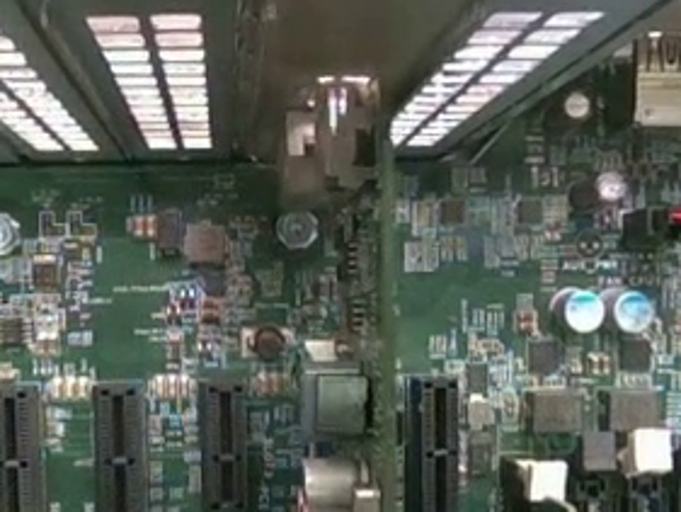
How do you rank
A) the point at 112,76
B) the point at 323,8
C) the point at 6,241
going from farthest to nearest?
the point at 6,241 → the point at 112,76 → the point at 323,8

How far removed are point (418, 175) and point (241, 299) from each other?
43 millimetres

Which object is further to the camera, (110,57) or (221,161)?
(221,161)

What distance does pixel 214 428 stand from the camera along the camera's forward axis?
0.597ft

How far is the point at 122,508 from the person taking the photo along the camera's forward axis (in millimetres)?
183

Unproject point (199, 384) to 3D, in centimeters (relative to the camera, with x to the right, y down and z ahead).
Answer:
(-2.8, 2.5, 18.4)

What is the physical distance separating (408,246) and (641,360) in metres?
0.05

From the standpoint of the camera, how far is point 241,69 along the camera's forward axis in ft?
0.40

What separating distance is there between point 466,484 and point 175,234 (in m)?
0.08

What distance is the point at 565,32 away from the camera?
10.8 cm

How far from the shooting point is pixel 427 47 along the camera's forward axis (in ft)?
0.36

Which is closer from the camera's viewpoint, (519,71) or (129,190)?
(519,71)

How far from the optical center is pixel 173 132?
161 millimetres

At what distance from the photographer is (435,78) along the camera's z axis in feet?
0.41

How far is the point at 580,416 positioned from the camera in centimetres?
19.2

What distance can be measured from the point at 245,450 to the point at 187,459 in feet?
0.04

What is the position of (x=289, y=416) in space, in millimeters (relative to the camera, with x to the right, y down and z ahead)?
(-10, 32, 189)
